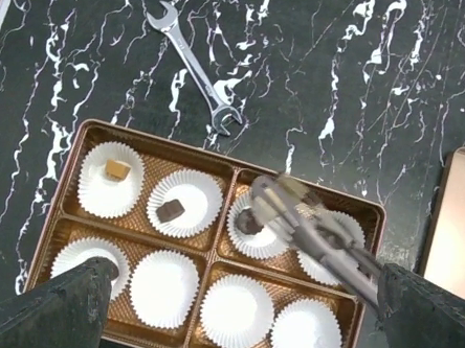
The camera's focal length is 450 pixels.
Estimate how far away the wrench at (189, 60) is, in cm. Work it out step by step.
True span ≈ 14.0 cm
Opposite edges: (163, 17), (226, 120)
Span in pixels = √((226 - 163)² + (120 - 17)²) = 121 px
Depth = focal length · true span / span in pixels = 450 · 14.0 / 121 = 52.1 cm
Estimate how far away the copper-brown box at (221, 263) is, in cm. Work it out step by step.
True span ≈ 31.6 cm
Opposite edges: (48, 214), (356, 301)
Span in pixels = √((356 - 48)² + (301 - 214)²) = 320 px
Depth = focal length · true span / span in pixels = 450 · 31.6 / 320 = 44.4 cm
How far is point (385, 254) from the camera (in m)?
0.514
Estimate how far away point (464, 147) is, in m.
0.525
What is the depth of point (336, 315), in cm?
47.3
